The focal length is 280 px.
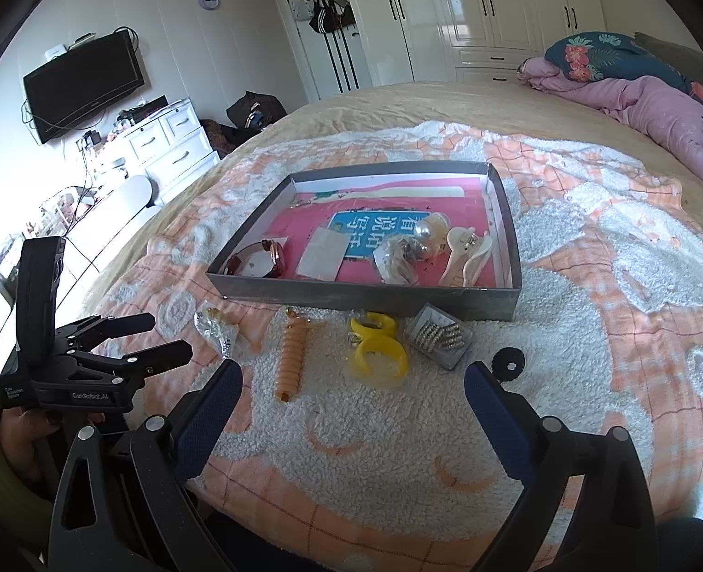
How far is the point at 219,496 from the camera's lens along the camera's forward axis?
15.9cm

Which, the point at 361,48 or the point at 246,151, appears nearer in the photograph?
the point at 246,151

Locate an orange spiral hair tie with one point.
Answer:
(292, 352)

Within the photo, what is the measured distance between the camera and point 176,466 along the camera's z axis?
0.054m

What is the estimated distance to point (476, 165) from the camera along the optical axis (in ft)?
1.056

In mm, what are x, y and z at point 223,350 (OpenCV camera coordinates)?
(-117, 58, 235)

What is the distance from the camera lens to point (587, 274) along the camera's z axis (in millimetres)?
194

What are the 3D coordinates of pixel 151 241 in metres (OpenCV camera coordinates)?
(-0.388, -0.087, 0.445)

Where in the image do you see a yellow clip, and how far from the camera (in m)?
(377,348), 0.198 m

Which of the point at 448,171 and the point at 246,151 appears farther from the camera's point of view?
the point at 246,151

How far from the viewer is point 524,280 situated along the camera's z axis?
0.223 metres

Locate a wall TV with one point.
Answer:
[84, 92]

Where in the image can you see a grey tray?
(365, 302)

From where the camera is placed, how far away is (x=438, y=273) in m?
0.252

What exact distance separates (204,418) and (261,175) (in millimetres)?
582

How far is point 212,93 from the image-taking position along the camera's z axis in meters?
1.661

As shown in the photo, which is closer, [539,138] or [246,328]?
[246,328]

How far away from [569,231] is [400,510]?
30.9 cm

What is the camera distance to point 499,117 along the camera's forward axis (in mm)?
595

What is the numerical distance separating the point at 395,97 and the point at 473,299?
1.128 m

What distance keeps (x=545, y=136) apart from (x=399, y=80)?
2262mm
